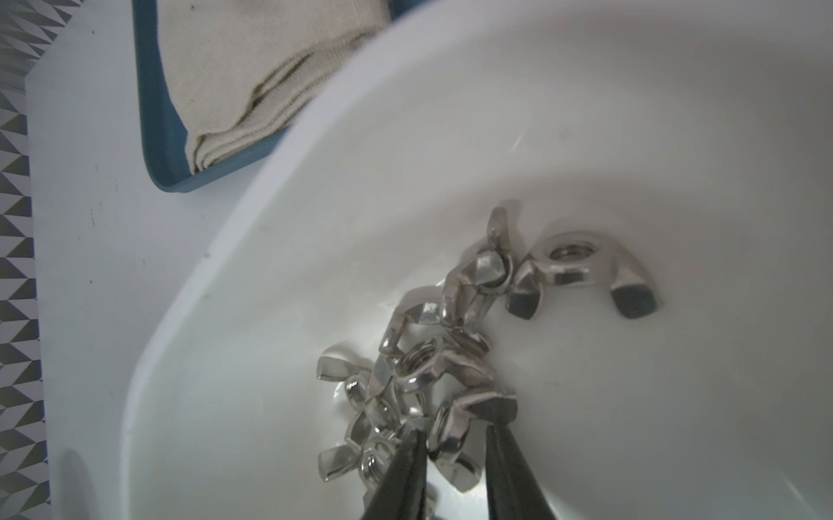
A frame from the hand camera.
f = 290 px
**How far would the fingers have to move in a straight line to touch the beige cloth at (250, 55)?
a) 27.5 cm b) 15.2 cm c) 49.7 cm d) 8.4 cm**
b)

